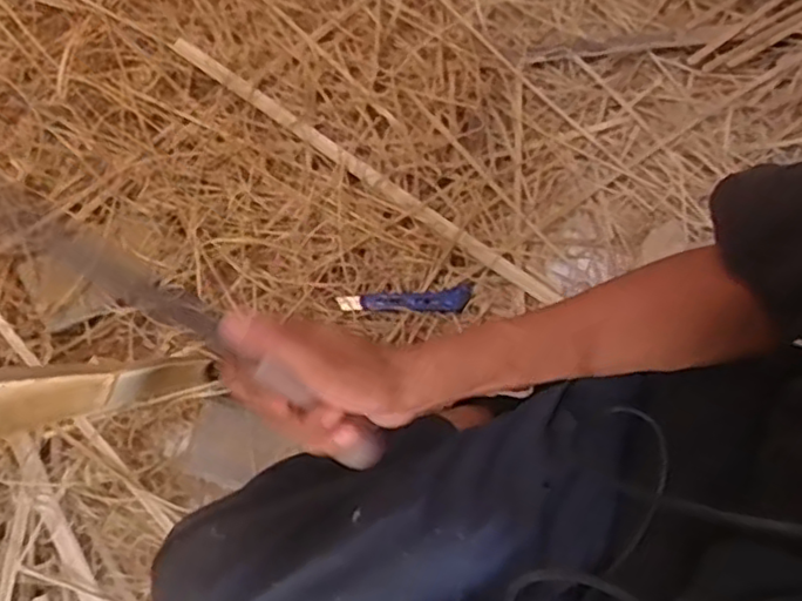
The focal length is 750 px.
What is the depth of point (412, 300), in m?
0.976
